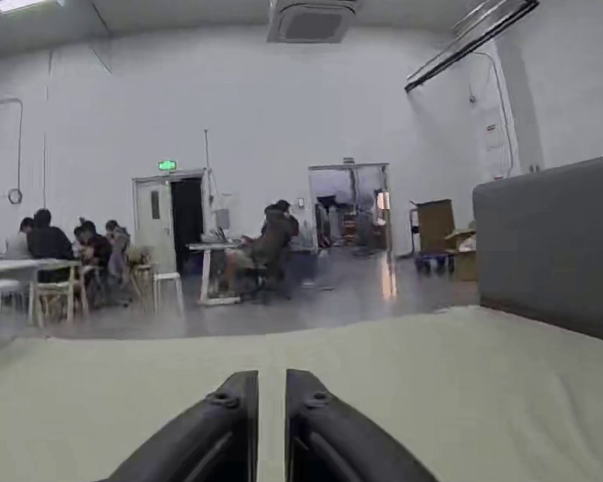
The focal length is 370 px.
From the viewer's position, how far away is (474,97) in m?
7.880

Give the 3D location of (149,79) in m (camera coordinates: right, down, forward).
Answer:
(-3.094, -3.298, 6.722)

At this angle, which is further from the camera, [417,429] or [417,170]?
[417,170]

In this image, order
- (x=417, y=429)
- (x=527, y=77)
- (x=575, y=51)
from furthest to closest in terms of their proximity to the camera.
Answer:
(x=527, y=77), (x=575, y=51), (x=417, y=429)

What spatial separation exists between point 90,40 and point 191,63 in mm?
2153

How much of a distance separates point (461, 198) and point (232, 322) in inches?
247.89

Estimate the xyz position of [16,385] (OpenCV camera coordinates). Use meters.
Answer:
(-0.771, 0.422, 0.782)

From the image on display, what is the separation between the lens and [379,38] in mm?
7587

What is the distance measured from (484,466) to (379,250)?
749.2 centimetres

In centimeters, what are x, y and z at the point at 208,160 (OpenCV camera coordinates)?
(-180.3, -157.6, 700.4)

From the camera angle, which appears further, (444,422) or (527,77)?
(527,77)

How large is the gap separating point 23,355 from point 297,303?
141.05 inches

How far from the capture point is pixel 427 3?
656.1cm

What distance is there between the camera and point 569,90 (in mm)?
5852

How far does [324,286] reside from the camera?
562.5 cm

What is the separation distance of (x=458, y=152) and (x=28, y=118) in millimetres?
9559

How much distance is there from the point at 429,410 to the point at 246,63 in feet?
25.231

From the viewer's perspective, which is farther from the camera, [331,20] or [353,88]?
[353,88]

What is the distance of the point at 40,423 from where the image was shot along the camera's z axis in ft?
2.019

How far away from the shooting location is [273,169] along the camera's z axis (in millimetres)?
7250

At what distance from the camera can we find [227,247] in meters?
4.446

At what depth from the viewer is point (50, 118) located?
6.300m

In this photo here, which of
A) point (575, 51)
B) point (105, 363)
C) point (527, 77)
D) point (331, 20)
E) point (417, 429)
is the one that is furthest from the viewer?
point (527, 77)
